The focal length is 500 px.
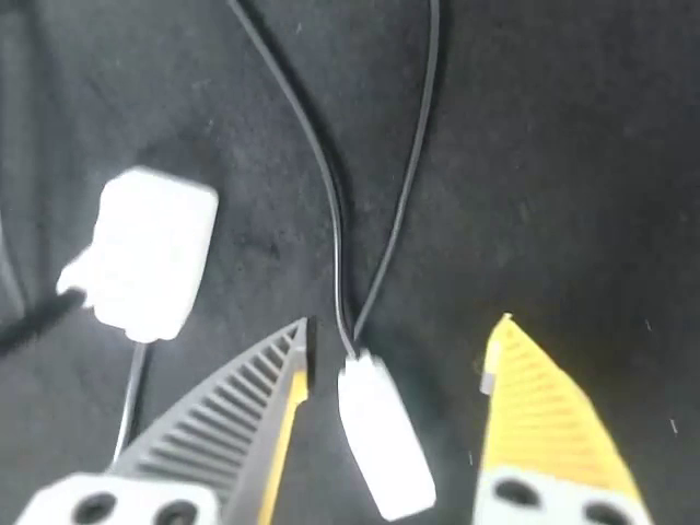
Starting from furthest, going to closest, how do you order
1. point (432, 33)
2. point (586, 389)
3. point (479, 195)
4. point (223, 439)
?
point (586, 389), point (479, 195), point (432, 33), point (223, 439)

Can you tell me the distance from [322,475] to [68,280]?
12.7 centimetres

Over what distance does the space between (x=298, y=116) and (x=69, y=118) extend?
6.8 cm

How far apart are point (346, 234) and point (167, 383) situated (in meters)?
0.092

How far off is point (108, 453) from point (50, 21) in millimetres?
164

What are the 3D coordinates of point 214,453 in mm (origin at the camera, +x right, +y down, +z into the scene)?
(-21, 33, 84)

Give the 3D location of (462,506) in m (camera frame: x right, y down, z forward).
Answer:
(0.054, 0.110, 0.220)

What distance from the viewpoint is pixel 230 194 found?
0.522ft

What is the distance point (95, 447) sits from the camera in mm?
207

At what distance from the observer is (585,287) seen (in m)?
0.173

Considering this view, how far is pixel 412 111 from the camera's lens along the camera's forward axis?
14.8cm

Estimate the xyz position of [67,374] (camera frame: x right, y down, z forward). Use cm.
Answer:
(-10.3, 4.5, 19.1)

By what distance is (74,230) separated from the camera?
6.49 inches

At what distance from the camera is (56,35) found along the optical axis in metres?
0.139

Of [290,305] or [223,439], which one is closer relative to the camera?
[223,439]

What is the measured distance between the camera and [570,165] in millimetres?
155

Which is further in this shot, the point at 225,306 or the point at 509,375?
the point at 225,306

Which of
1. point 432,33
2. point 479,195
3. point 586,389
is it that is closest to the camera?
point 432,33

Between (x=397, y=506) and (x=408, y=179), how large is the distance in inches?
4.55

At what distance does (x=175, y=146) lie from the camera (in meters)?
0.153

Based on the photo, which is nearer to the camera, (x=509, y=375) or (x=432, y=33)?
(x=509, y=375)

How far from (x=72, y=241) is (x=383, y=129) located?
109mm

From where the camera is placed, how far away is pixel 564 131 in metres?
0.150
